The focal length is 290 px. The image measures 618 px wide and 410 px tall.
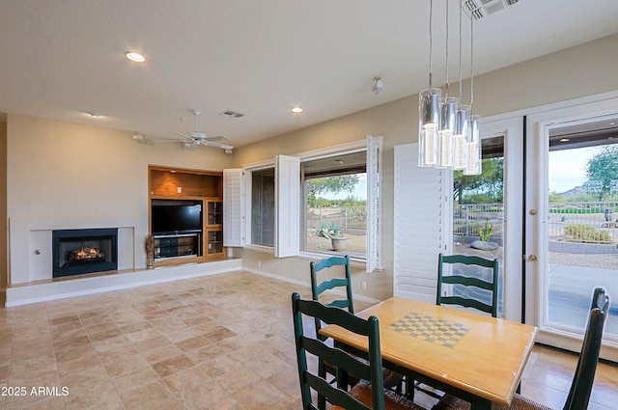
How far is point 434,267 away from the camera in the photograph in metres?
3.69

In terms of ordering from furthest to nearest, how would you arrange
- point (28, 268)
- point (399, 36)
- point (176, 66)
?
point (28, 268), point (176, 66), point (399, 36)

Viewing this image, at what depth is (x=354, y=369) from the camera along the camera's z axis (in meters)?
1.17

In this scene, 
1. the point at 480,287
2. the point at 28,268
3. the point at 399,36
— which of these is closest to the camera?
the point at 480,287

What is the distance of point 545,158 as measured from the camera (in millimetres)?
3016

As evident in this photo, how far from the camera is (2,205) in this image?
5230 mm

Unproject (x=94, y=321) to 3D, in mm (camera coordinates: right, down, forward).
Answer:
(-2801, 1523, 3828)

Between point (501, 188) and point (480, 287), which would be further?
point (501, 188)

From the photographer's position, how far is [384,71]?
10.9 feet

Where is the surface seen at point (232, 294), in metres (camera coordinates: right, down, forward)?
(-1.32, 1.55, 5.06)

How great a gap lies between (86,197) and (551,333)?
7.18 m

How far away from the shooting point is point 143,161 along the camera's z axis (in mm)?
6090

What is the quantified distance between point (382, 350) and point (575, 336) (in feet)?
8.87

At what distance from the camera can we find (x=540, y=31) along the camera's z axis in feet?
8.43

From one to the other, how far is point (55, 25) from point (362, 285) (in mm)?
4567

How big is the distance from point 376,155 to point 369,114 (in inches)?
28.6

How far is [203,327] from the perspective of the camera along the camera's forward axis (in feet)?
12.0

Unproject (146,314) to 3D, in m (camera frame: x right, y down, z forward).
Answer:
(-2.29, 1.53, 4.13)

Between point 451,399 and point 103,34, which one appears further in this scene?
point 103,34

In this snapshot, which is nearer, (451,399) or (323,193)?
(451,399)

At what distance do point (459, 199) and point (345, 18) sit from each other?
2.52m

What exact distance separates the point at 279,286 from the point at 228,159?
11.8ft

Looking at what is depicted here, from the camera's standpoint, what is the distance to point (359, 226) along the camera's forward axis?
16.6ft
